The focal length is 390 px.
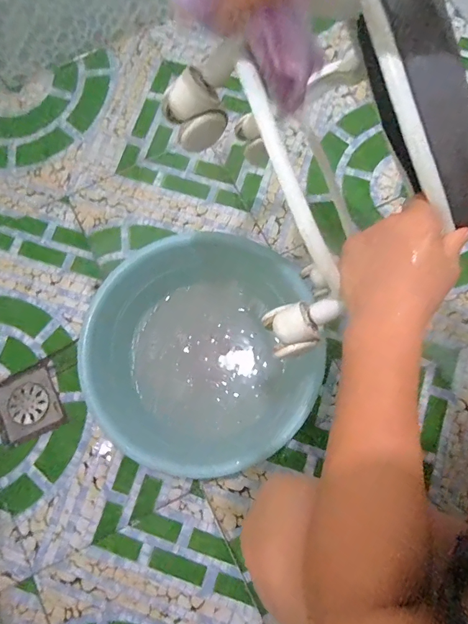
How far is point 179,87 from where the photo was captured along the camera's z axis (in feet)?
1.102

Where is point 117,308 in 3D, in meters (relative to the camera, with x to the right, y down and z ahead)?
(-0.185, -0.004, 0.624)

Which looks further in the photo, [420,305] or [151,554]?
[151,554]

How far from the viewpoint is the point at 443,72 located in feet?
0.878

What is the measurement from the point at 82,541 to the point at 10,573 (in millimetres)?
120

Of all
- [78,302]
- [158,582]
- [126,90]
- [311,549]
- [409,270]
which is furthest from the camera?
[126,90]

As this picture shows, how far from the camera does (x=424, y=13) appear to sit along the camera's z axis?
10.73 inches

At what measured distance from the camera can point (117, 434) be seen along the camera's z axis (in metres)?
0.527

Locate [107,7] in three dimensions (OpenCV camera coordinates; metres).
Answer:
(-0.250, -0.597, 0.822)

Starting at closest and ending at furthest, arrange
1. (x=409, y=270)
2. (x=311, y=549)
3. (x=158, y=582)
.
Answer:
(x=311, y=549) → (x=409, y=270) → (x=158, y=582)

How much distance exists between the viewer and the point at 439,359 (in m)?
0.666

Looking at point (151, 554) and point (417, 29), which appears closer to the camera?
point (417, 29)

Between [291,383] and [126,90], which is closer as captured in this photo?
[291,383]

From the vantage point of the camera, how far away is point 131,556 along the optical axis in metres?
0.585

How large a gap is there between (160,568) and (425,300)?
0.565 metres

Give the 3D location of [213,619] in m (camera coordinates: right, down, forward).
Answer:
(-0.031, 0.464, 0.554)

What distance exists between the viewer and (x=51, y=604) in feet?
1.856

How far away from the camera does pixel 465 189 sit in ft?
0.982

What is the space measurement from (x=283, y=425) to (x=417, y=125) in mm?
410

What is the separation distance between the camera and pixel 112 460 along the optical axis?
2.075 ft

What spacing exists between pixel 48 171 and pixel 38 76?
213 millimetres

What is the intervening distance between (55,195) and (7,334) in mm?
284

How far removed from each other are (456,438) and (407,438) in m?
0.462
